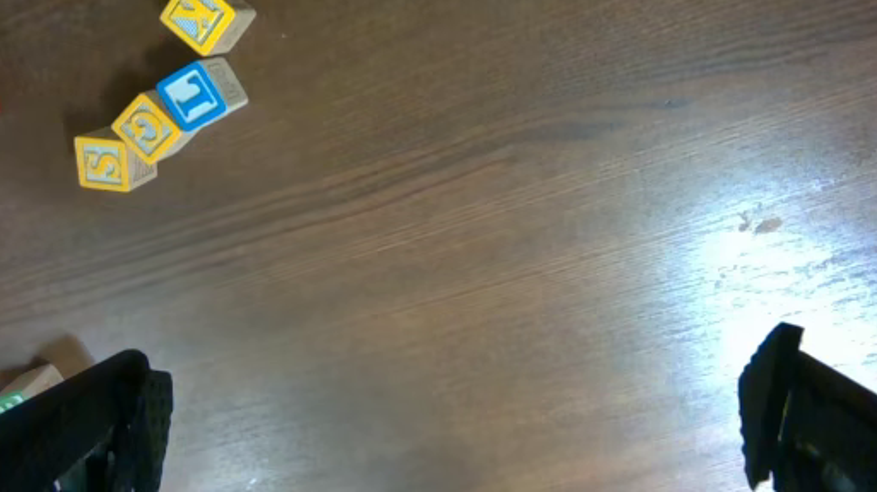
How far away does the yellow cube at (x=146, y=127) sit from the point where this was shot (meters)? Approx. 0.306 meters
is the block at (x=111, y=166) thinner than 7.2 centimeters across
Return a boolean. True
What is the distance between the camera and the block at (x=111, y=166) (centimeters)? Approx. 31.6 centimeters
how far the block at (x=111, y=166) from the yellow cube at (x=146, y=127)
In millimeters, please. Approx. 34 millimeters
